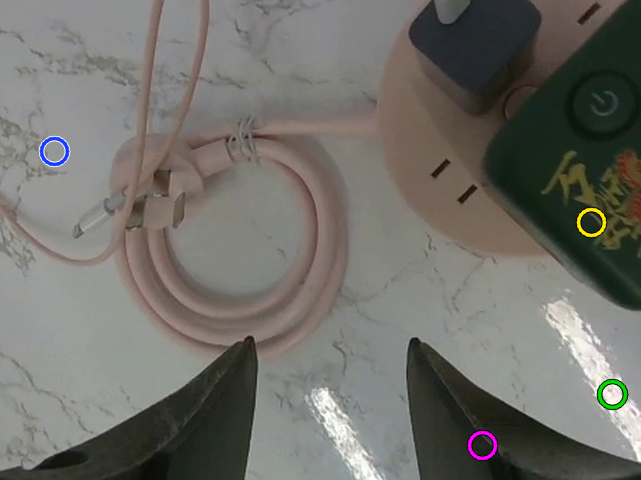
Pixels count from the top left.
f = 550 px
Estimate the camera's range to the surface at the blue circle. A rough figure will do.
Approx. 27 centimeters
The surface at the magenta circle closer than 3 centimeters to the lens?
No
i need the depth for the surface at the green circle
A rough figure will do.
Approx. 20 centimeters
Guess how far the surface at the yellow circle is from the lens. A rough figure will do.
Approx. 12 centimeters
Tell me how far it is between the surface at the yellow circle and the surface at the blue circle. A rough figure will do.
Approx. 24 centimeters
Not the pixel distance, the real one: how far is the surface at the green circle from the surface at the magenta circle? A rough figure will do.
Approx. 16 centimeters
